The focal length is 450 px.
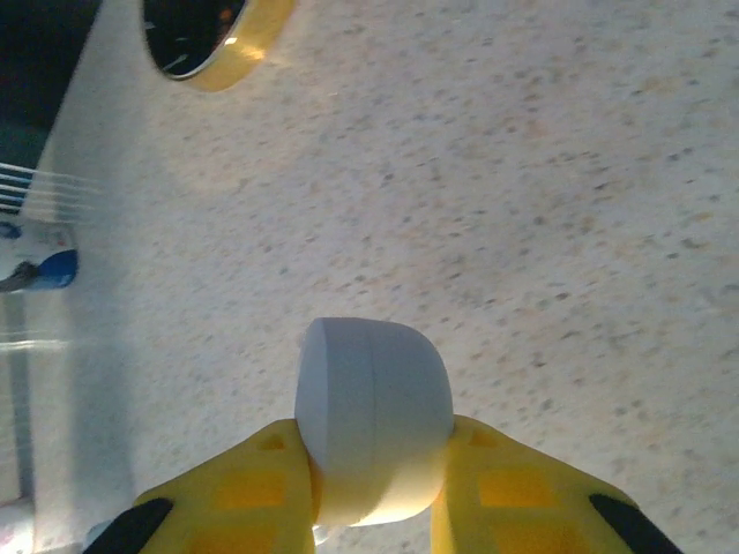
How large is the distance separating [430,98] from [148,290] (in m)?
0.250

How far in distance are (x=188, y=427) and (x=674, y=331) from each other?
26.6 centimetres

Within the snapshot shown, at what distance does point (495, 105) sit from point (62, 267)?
0.420 m

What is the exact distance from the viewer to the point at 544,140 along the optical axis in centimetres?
14.2

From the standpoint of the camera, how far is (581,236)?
5.28 inches

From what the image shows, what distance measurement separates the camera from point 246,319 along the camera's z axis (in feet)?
0.801

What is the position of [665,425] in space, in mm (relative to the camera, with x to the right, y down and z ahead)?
(78, 38, 119)

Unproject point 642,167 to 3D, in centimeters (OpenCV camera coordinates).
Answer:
(7.5, -3.2, 12.4)

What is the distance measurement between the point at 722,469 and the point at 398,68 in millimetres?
168

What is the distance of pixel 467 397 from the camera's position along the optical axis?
0.516 ft

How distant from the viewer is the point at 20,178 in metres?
0.531

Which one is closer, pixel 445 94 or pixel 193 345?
pixel 445 94

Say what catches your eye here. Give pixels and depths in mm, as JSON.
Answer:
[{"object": "charging case", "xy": [371, 392], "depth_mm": 79}]

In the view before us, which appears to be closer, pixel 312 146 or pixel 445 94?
pixel 445 94

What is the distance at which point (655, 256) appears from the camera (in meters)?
0.121

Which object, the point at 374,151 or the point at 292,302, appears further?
the point at 292,302

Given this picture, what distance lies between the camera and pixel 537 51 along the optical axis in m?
0.144

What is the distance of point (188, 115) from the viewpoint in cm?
29.3
